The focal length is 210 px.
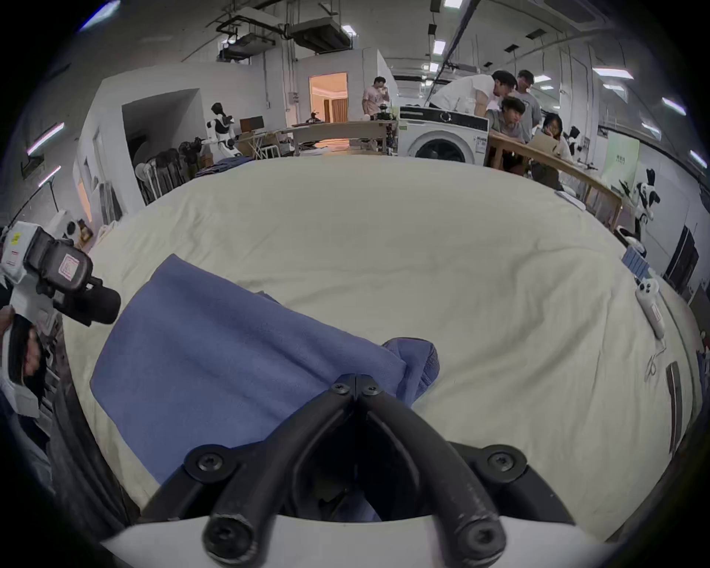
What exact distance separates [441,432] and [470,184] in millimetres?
539

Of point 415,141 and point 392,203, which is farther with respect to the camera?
point 415,141

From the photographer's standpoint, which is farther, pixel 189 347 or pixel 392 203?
pixel 392 203

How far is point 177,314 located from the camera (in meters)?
0.145

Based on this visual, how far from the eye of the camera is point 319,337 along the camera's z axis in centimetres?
17.4

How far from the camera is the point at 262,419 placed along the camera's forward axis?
0.143 m

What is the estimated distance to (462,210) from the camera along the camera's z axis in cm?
30.8

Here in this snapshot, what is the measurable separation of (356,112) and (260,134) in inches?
103.93

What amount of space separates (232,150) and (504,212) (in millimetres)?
4047

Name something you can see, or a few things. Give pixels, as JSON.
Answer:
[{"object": "white controller", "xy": [649, 304]}]

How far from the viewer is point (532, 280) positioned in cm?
18.3

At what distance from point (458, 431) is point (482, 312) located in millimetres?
101

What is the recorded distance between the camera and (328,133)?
1.263 metres

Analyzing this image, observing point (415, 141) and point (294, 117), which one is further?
point (294, 117)

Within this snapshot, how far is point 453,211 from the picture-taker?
0.305 metres

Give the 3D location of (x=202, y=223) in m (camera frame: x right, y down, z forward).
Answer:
(-0.290, -0.115, 0.322)

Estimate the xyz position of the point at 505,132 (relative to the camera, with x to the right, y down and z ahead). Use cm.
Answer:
(144.6, -145.1, 131.7)

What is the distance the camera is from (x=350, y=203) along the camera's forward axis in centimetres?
32.5
